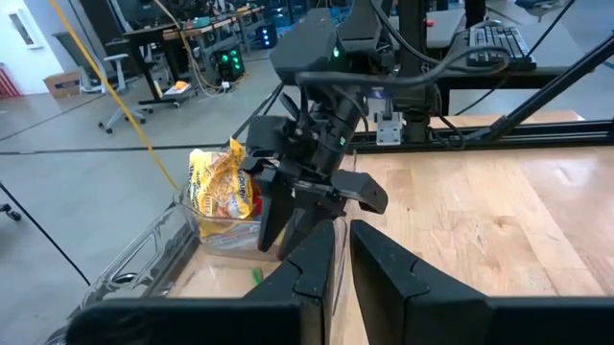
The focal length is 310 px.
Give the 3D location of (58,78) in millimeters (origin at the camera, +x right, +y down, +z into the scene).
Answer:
(-4140, -1606, 5056)

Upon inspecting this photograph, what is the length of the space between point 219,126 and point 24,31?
4.275 meters

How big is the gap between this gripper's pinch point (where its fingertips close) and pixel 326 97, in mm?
225

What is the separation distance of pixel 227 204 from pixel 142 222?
1.917 meters

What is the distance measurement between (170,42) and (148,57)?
1.156ft

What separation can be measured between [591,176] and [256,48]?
5913 mm

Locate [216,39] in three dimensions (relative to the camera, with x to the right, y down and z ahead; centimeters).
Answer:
(-143.4, -209.2, 475.6)

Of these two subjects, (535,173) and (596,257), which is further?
(535,173)

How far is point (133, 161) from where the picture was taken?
9.392ft

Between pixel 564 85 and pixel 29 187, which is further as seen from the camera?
pixel 29 187

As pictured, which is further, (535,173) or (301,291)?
(535,173)

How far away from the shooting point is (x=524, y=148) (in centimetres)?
60.1

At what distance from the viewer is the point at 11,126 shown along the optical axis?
170.61 inches

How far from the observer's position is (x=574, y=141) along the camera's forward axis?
1.899 ft

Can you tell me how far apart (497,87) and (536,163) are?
12.48 inches

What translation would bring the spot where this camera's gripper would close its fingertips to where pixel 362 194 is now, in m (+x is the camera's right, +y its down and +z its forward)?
(0.035, -0.003, 0.154)

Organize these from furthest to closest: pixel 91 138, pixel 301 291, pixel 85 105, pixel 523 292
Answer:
pixel 85 105 > pixel 91 138 > pixel 523 292 > pixel 301 291

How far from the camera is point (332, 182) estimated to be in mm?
282

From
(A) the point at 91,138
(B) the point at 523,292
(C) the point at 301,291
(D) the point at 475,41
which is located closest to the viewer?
(C) the point at 301,291

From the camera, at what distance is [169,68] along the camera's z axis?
13.740 feet

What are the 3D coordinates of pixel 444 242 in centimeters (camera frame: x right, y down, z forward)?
(19.1, 9.5, 43.6)

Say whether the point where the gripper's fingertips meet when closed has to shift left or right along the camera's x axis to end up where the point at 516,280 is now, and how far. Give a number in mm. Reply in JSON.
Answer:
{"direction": "right", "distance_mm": 239}

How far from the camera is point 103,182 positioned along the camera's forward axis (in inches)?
102.49

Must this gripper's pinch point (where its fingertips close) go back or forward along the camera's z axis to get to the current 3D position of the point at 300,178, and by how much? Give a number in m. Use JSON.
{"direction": "forward", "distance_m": 0.210}

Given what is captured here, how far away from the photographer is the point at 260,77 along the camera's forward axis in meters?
4.689

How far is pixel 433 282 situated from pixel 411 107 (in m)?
0.618

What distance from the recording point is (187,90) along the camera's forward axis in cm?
422.8
